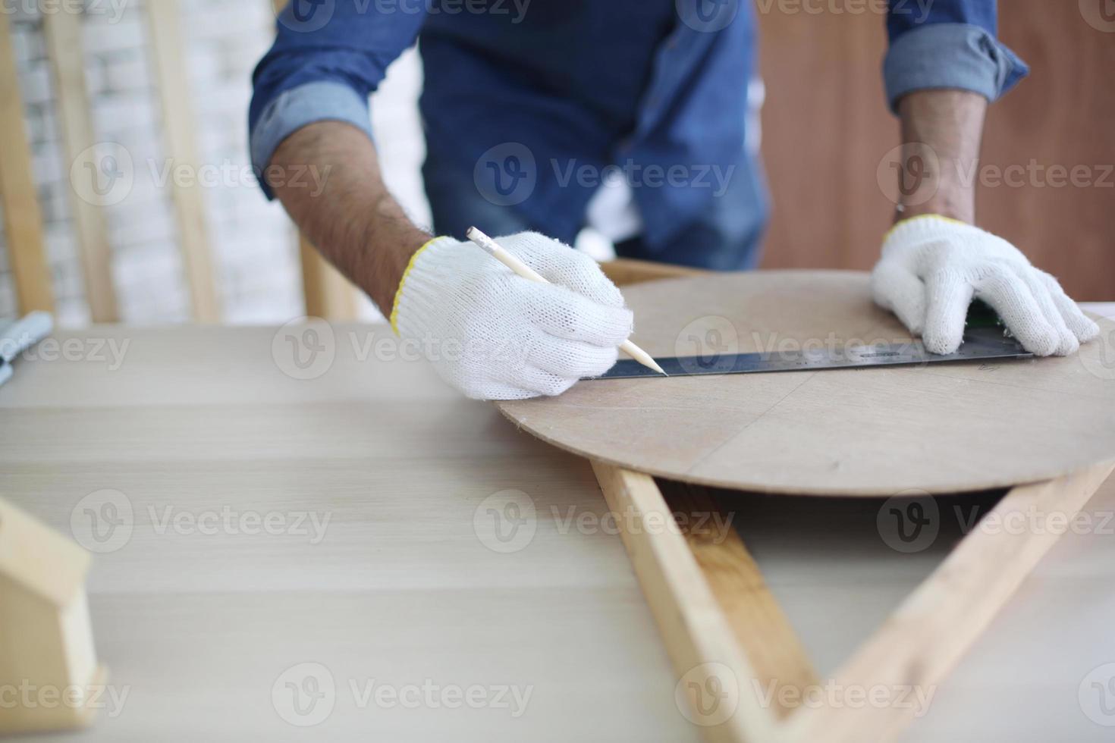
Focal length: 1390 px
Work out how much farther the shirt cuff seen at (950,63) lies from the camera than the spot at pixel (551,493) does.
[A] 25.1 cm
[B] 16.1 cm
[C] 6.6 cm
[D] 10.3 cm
A
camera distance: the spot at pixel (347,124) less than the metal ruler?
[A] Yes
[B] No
B
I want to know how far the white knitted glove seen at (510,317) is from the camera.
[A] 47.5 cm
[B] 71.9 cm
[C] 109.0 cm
B
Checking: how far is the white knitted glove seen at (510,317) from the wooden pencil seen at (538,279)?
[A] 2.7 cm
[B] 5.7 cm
A
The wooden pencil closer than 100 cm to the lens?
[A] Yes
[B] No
A
